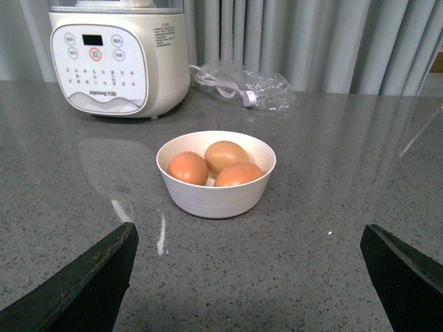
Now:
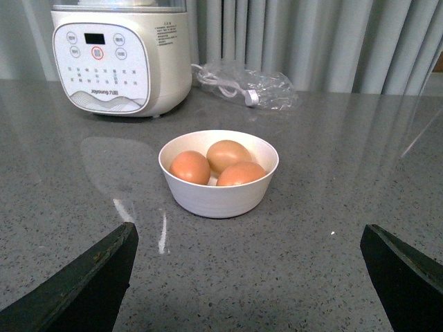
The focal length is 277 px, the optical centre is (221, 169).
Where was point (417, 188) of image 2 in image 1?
[413, 188]
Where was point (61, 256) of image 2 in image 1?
[59, 257]
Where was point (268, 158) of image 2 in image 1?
[265, 159]
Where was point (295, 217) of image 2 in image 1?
[293, 217]
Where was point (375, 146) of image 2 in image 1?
[372, 147]
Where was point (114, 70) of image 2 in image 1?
[112, 72]
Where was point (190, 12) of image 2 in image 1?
[187, 13]
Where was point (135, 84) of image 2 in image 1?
[133, 85]
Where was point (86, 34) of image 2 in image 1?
[84, 36]
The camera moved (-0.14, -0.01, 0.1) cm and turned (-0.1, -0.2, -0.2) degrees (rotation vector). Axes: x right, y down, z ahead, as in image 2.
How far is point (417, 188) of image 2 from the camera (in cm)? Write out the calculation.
In image 1: (413, 188)
Lens distortion: small
Without the rotation = (413, 188) rotated by (0.1, 0.2, 0.2) degrees = (414, 188)
Parallax in x = 414 - 417 = -3 px, too small to triangulate
Estimated depth: about 31.4 cm
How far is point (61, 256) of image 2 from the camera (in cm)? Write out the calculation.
In image 1: (59, 257)
Lens distortion: small
Without the rotation = (59, 257) rotated by (0.1, 0.2, 0.2) degrees = (60, 256)
Parallax in x = 60 - 61 = -1 px, too small to triangulate
Estimated depth: about 22.2 cm
